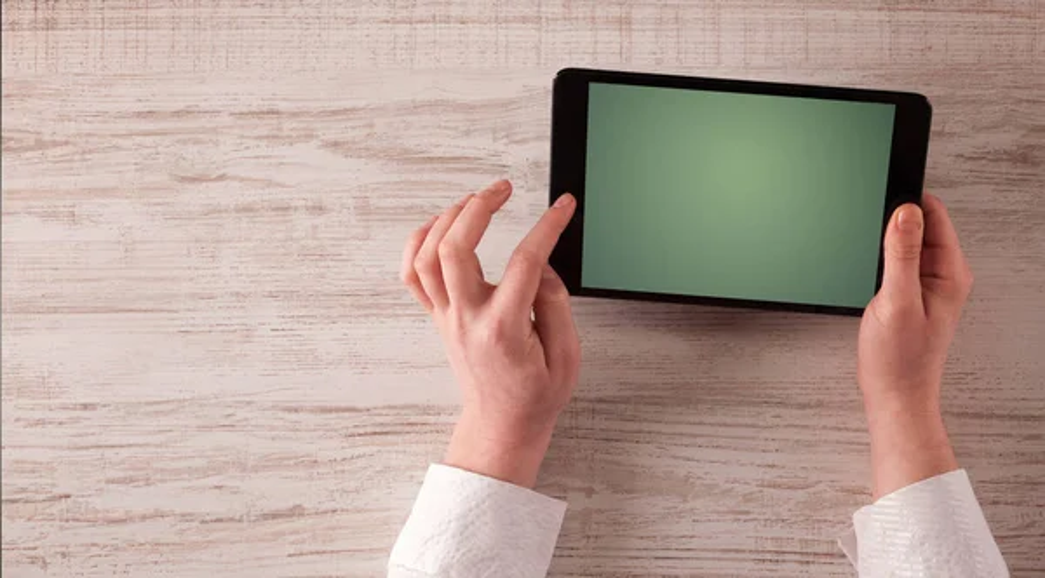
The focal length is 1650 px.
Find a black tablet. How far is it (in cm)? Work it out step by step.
Location: (732, 187)
Opposite edges: (551, 183), (920, 190)
Size in the image = √((920 - 551)² + (190 - 183)²) = 369 px
Real size ≈ 19.8 cm
Depth = focal length · real size / size in the image = 1650 · 19.8 / 369 = 88.5 cm
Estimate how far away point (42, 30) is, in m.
0.965
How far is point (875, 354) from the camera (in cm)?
90.9
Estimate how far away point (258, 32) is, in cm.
95.8
